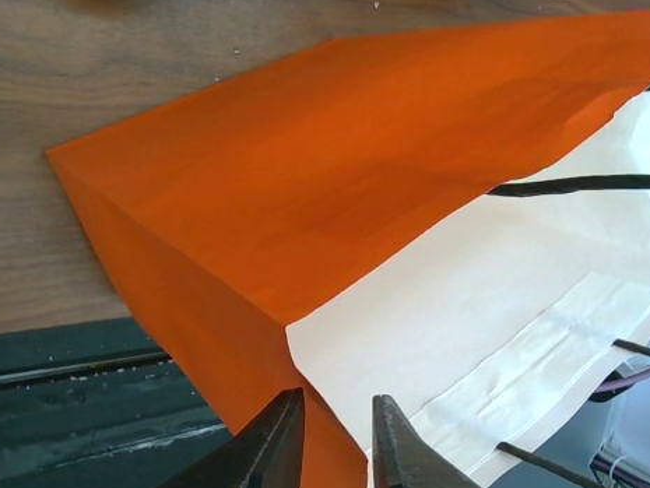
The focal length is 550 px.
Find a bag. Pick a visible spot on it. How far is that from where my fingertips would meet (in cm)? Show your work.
Where the fingertips would meet: pixel (336, 402), depth ≈ 14.8 cm
Bag: pixel (291, 223), depth ≈ 17.0 cm
Forward = object depth - fingertip depth = 17.0 - 14.8 = 2.2 cm
Right of the fingertips ≈ -1.5 cm
Down from the fingertips ≈ -5.2 cm
Total distance = √(forward² + right² + down²) = √(2.2² + (-1.5)² + (-5.2)²) = 5.8 cm
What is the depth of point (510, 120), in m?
0.188
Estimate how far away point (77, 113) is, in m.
0.312
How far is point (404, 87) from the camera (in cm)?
24.7
